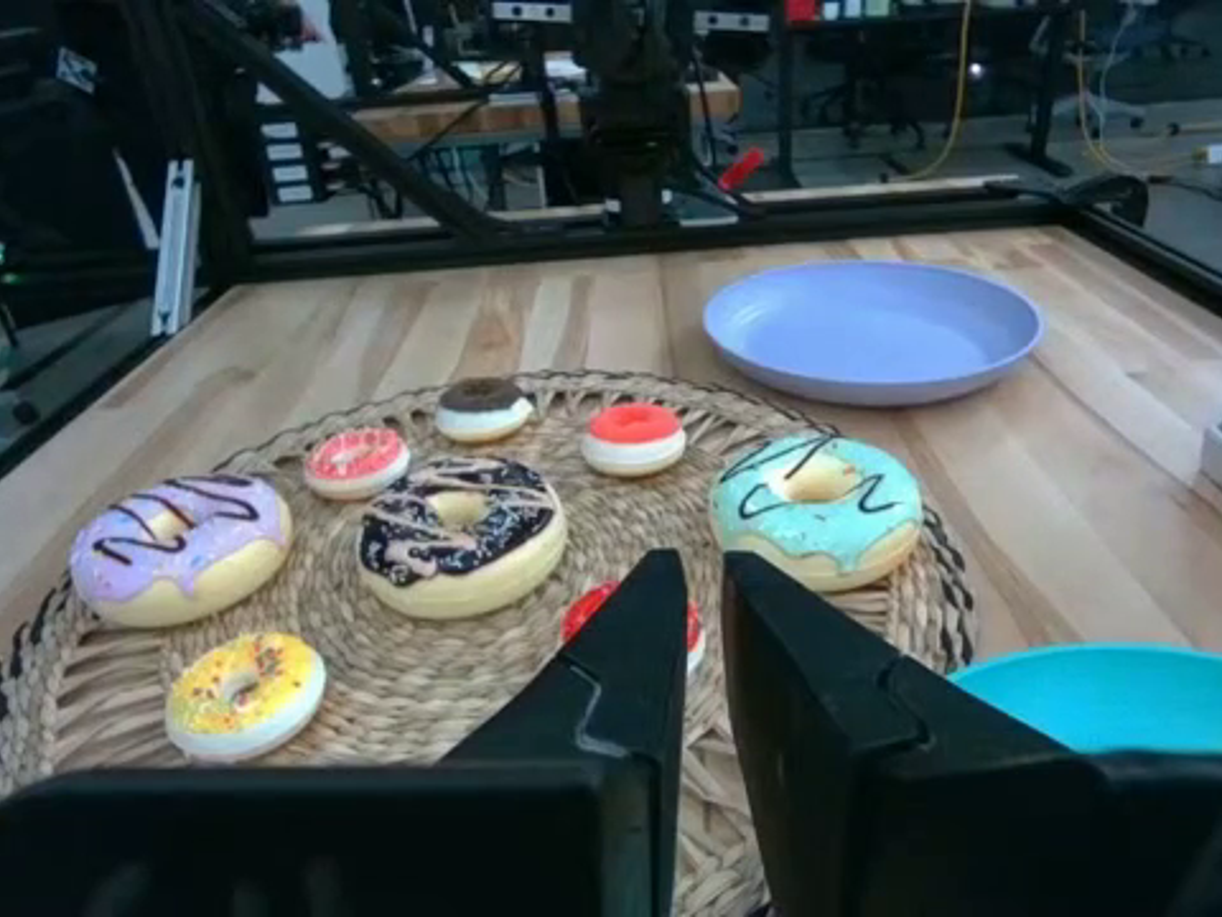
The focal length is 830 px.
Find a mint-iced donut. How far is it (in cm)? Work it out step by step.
Pixel: (841, 531)
Edges: (730, 466), (910, 549)
Span in the image = √((910 − 730)² + (549 − 466)²) = 198 px
Physical span ≈ 7.8 cm
Depth = focal length × physical span / span in the image = 830 × 7.8 / 198 = 32.7 cm
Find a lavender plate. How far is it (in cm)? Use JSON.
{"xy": [859, 332], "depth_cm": 53.2}
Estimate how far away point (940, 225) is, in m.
0.718
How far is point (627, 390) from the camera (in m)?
0.477
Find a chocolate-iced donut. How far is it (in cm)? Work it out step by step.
Pixel: (464, 536)
Edges: (362, 537), (563, 537)
Span in the image = 563 − 362 = 201 px
Physical span ≈ 7.6 cm
Depth = focal length × physical span / span in the image = 830 × 7.6 / 201 = 31.4 cm
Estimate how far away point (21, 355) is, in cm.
263.3
